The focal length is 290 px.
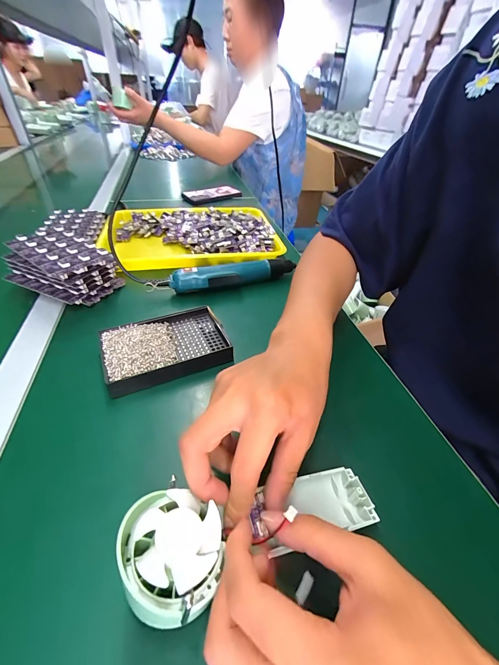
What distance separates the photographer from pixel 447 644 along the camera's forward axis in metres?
0.126

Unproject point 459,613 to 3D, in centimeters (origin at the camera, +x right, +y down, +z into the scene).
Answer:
(15.1, 20.2, 20.9)

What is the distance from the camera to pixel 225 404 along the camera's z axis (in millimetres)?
194

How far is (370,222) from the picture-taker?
32.8 centimetres

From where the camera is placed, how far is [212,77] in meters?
2.036

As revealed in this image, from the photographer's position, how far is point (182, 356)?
13.02 inches

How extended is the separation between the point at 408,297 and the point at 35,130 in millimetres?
1965

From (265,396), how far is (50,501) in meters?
0.424

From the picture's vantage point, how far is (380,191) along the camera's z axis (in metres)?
0.311

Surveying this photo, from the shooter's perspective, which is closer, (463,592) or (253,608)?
(253,608)

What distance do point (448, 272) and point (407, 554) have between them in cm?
26.1

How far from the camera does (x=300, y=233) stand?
2.278 meters

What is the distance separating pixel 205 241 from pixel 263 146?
28.60 inches

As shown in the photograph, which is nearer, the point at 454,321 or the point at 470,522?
the point at 470,522

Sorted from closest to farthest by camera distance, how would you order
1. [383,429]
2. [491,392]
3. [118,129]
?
[491,392] → [383,429] → [118,129]

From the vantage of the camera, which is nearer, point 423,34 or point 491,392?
point 491,392

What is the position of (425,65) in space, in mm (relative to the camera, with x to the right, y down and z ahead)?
(753, -1142, 1245)

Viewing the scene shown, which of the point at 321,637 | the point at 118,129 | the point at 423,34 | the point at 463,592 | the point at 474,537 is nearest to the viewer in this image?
the point at 321,637

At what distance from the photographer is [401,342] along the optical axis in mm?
381

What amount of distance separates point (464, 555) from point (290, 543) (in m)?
0.179

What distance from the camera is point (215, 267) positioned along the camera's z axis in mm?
450

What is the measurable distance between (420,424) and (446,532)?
0.331 ft

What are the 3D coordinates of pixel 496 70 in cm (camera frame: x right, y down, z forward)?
(17.0, -18.0, 20.0)
